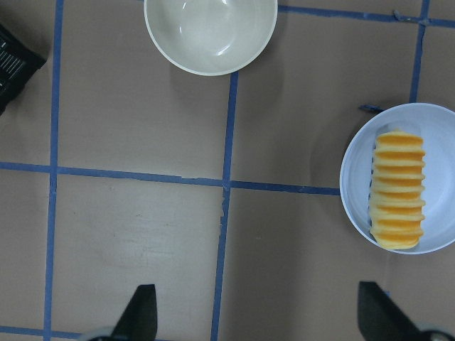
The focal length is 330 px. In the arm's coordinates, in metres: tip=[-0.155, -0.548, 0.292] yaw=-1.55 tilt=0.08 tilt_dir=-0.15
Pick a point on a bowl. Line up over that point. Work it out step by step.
Bowl: at (207, 37)
Where the gripper would land: (237, 204)
Offset right in the image: about -0.034 m
Offset up in the image: about 0.225 m
Image right, in the arm's axes = (cos(yaw), sin(yaw)) = (cos(-1.55), sin(-1.55)) = (0.021, -1.000)
Image up, in the arm's axes = (-sin(yaw), cos(yaw)) = (1.000, 0.021)
Move = offset right * image right + offset up * image up = -0.034 * (0.021, -1.000) + 0.225 * (1.000, 0.021) = (0.224, 0.039) m
Goal = tip + move = (-0.155, -0.548) + (0.224, 0.039) = (0.069, -0.509) m
Length of the move = sqrt(0.224^2 + 0.039^2) = 0.227 m
Lined up already (within 0.02 m)? 0.227 >= 0.02, so no
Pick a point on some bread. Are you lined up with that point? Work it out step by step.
Bread: at (397, 204)
Where the gripper would land: (237, 204)
Offset right in the image: about 0.197 m
Offset up in the image: about 0.003 m
Image right, in the arm's axes = (cos(yaw), sin(yaw)) = (cos(-1.55), sin(-1.55)) = (0.021, -1.000)
Image up, in the arm's axes = (-sin(yaw), cos(yaw)) = (1.000, 0.021)
Move = offset right * image right + offset up * image up = 0.197 * (0.021, -1.000) + 0.003 * (1.000, 0.021) = (0.007, -0.197) m
Goal = tip + move = (-0.155, -0.548) + (0.007, -0.197) = (-0.148, -0.745) m
Length of the move = sqrt(0.007^2 + (-0.197)^2) = 0.197 m
Lined up (within 0.02 m)? 0.197 >= 0.02, so no
